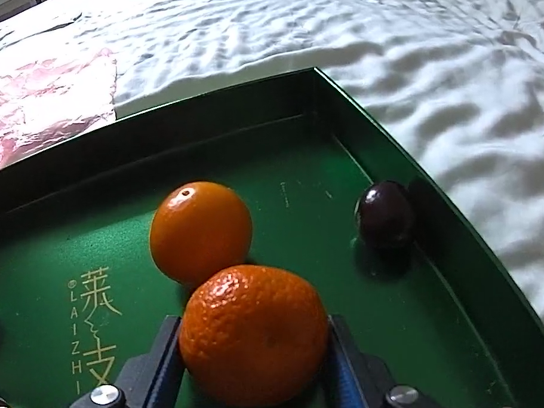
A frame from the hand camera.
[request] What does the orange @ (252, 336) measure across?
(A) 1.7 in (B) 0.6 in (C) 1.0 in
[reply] A
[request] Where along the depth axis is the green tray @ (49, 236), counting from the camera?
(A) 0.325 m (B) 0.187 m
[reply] B
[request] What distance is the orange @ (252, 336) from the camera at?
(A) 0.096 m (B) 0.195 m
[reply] A
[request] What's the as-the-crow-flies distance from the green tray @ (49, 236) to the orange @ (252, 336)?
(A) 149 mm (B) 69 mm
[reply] A
